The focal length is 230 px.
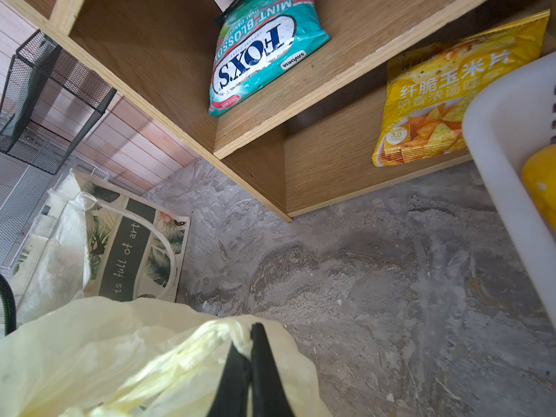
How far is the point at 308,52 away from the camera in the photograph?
20.4cm

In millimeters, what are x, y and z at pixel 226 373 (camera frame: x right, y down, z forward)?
(-15, 45, 67)

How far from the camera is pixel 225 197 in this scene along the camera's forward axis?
1.632ft

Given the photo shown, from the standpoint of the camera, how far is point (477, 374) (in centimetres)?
21.1

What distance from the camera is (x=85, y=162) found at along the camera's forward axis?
2.177ft

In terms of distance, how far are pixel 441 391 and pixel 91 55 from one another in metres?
0.37

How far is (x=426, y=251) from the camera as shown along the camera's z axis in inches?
10.30

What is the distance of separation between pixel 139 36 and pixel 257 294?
0.33 m

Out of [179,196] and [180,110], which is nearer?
[180,110]

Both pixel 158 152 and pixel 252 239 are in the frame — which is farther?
pixel 158 152

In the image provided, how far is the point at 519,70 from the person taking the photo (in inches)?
7.08

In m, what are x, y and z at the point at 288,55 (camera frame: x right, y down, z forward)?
(0.007, -0.124, 0.203)

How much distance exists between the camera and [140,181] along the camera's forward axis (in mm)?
797

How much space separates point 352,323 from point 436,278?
3.61 inches

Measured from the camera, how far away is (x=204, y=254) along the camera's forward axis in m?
0.46

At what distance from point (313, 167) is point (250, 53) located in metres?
0.19

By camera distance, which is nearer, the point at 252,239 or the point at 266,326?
the point at 266,326

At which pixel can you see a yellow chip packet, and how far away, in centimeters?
(452, 93), 26.7 centimeters
